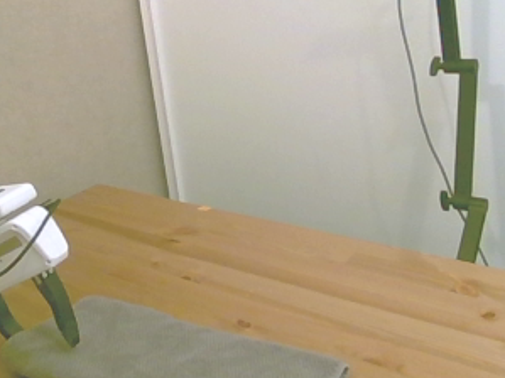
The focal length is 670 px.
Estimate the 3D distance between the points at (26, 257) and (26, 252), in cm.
0.7
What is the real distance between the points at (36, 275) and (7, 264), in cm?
3.9
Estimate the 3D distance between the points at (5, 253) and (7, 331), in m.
0.12
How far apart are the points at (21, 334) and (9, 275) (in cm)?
10.0
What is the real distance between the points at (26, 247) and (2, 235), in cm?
3.5
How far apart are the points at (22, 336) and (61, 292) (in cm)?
10.2
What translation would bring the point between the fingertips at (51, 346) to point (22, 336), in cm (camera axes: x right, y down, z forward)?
-4.2, -0.5, 2.2
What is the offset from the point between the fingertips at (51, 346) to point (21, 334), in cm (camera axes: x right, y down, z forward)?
-4.4, -0.8, 2.1
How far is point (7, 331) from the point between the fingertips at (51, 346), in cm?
6.3
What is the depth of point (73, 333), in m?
0.81
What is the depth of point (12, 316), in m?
0.86
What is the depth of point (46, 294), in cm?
79.8
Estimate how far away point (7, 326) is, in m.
0.85
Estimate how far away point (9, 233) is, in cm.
78.9
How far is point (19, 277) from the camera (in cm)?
80.2
